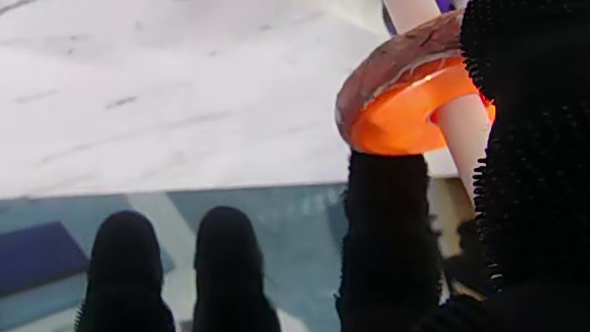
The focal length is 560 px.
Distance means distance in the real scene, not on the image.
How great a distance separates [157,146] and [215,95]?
0.152 ft

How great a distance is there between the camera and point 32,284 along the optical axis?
0.494 metres

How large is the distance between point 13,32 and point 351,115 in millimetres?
101

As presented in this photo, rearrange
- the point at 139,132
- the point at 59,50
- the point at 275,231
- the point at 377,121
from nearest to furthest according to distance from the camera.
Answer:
the point at 377,121 → the point at 59,50 → the point at 139,132 → the point at 275,231

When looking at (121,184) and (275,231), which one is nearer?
(121,184)

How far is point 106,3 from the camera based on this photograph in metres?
0.156

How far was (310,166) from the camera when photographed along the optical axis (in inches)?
15.39

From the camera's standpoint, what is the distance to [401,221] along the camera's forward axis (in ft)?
0.438

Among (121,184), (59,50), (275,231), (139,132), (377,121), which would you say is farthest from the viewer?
(275,231)

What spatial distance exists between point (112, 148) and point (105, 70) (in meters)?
0.067

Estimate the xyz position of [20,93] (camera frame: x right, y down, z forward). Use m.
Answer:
(-0.092, -0.024, 0.181)

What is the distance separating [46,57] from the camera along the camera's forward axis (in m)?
0.169

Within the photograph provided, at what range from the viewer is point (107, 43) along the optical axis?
0.174 m

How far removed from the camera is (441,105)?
4.64 inches

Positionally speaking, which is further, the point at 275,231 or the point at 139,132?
the point at 275,231

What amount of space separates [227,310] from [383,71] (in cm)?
6.8

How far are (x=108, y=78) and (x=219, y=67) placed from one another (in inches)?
1.67

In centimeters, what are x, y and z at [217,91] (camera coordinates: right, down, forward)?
(-3.3, -3.2, 23.2)

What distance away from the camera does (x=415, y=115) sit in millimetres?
119

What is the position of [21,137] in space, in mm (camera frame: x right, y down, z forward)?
(-105, -11, 210)

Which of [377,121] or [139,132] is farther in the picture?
[139,132]

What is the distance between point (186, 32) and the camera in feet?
0.601
